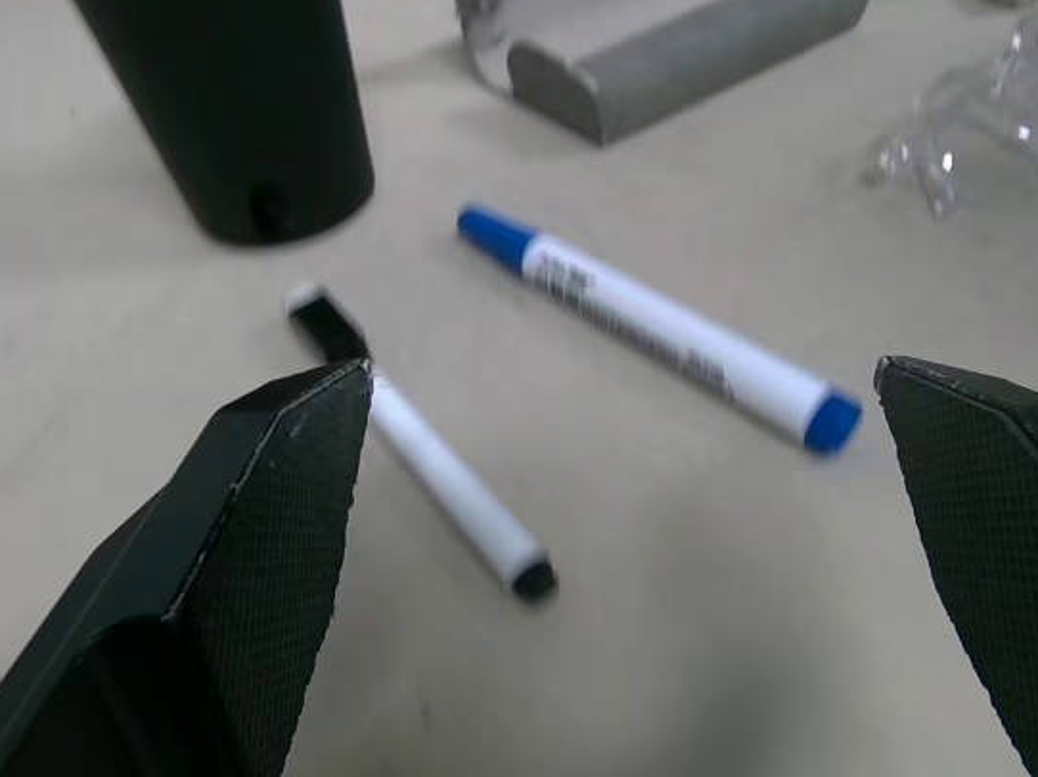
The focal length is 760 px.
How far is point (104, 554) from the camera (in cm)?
6.3
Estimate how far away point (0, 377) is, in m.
0.198
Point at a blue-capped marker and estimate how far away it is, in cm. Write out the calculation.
Position in the image: (709, 355)
Edges: (642, 348), (671, 299)
Size in pixels = √((671 - 642)² + (348 - 299)²) = 57 px
Physical size ≈ 1.4 cm
Distance from the camera = focal length × physical size / size in pixels = 760 × 1.4 / 57 = 18.7 cm
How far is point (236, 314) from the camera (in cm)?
21.1
